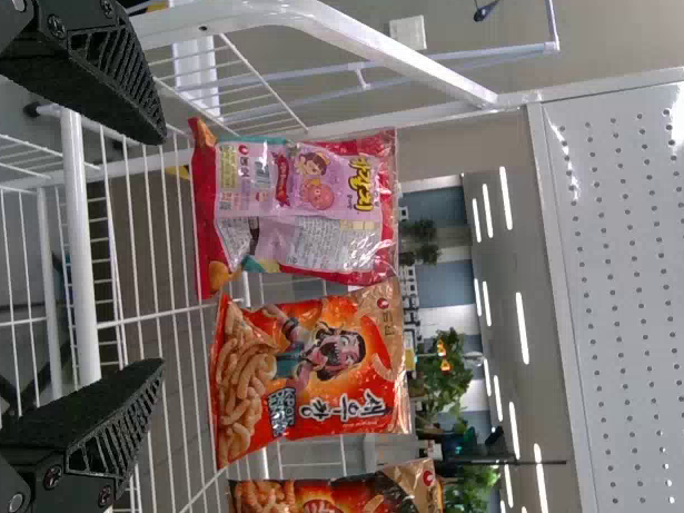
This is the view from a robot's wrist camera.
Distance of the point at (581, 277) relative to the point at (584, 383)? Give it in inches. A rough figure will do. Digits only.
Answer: 4
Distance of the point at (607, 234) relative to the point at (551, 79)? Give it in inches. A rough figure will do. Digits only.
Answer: 46
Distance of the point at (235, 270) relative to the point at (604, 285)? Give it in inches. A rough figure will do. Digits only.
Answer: 15
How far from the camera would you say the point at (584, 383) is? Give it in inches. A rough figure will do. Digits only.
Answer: 18
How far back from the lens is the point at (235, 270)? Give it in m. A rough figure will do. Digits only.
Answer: 0.43
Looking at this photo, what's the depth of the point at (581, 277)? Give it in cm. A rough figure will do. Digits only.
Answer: 45
